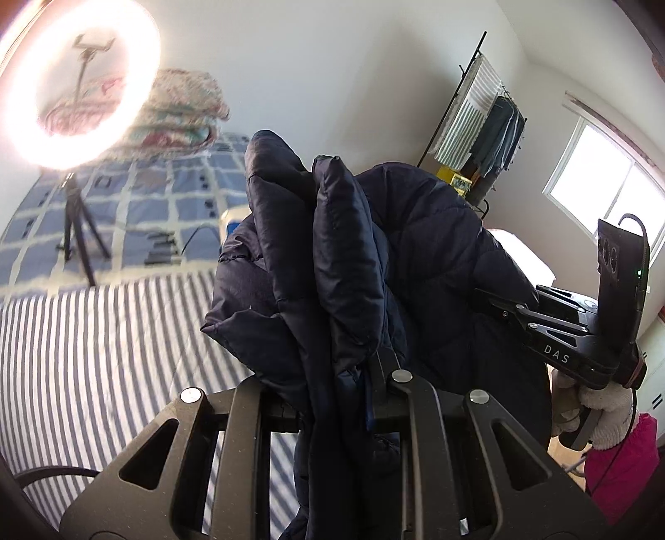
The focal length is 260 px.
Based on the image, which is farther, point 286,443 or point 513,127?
point 513,127

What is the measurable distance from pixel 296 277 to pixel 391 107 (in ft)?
6.39

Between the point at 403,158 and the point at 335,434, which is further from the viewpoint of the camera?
the point at 403,158

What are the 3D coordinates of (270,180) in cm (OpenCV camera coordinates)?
(-2.4, -3.3, 9.5)

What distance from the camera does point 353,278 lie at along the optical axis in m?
0.08

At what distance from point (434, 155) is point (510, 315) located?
1.76 meters

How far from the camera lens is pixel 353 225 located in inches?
3.32

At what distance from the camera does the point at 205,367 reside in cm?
31.9

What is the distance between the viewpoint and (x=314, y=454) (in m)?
0.08

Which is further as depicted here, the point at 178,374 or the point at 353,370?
the point at 178,374

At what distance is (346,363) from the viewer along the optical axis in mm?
80

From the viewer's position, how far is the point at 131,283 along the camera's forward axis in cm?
36.4

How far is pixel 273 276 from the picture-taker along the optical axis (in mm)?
85

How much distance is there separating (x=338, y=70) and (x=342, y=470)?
1701 mm

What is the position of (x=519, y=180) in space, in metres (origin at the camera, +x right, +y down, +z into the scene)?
(2.124, -0.943, 2.202)

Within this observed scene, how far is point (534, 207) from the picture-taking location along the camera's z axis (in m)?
2.13

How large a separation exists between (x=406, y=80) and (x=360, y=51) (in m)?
0.46
